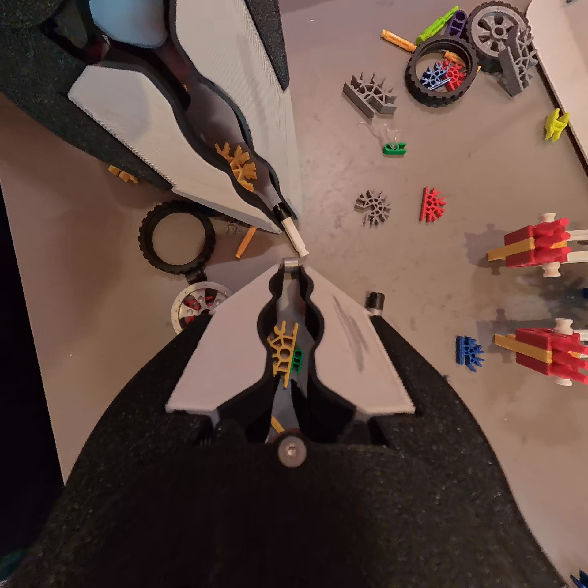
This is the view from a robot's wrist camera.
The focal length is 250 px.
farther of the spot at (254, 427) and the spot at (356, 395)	The spot at (254, 427)
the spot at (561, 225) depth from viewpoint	11.2 cm
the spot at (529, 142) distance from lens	16.7 cm
